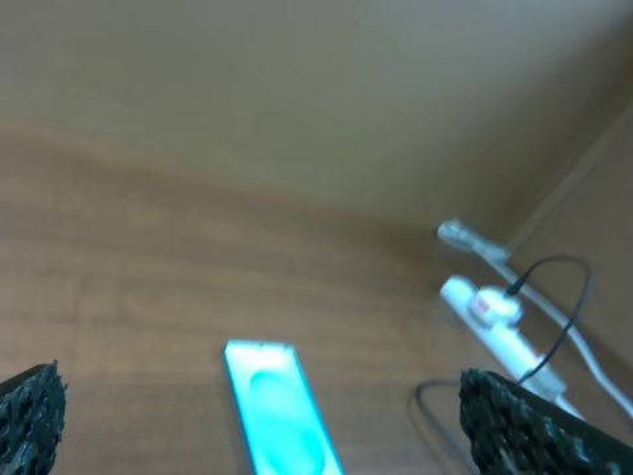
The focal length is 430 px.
Could you tell me how far to the left or right the phone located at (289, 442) is from the fingers? Report lengths in meters. Use signs: + is right. 0.014
Up-down offset from the TCP line to the phone, per the wrist camera? Report lengths in meters. Positive means up. -0.196
What's the approach-axis offset to the phone from the fingertips? Report lengths in meters. 0.141
